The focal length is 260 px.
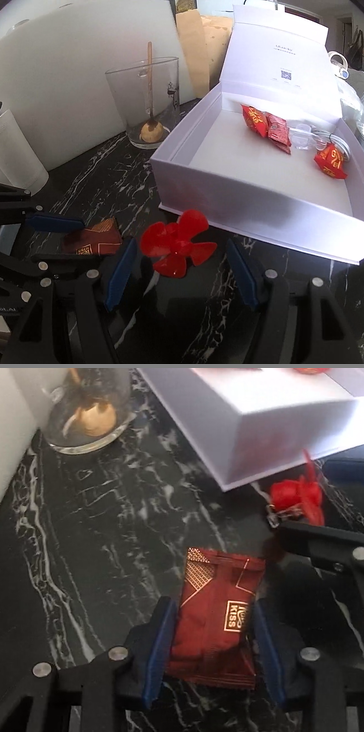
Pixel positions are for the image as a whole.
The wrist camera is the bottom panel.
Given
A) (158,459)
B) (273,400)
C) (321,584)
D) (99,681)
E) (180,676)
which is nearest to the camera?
(99,681)

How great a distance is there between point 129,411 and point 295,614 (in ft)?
0.591

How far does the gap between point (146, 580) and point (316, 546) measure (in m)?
0.087

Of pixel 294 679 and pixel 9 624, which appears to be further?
pixel 9 624

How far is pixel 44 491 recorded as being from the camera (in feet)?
0.531

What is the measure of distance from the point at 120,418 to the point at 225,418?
8.7 cm

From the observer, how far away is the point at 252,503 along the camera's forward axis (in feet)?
0.513

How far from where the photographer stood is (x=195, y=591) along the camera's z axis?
122mm

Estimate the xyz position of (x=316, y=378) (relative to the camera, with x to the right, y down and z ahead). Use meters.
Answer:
(0.149, -0.197, 0.223)

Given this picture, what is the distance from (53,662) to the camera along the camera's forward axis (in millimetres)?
119

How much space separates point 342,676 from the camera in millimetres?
59

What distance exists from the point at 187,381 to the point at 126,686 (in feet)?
0.533

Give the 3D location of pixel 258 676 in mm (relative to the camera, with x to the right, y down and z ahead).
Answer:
(36, 64, 116)

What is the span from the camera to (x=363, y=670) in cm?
6.5

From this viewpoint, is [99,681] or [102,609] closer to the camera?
[99,681]

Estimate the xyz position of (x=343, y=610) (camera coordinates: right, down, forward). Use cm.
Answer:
(9.2, 3.7, 12.7)

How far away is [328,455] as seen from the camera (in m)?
0.174

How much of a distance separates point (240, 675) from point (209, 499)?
0.102 metres

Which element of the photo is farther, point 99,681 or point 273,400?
point 273,400

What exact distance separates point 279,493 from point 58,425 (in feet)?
0.474

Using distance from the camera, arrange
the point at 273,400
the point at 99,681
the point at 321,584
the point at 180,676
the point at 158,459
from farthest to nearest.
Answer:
1. the point at 273,400
2. the point at 158,459
3. the point at 321,584
4. the point at 180,676
5. the point at 99,681

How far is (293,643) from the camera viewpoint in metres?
0.082

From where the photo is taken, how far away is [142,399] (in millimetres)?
201
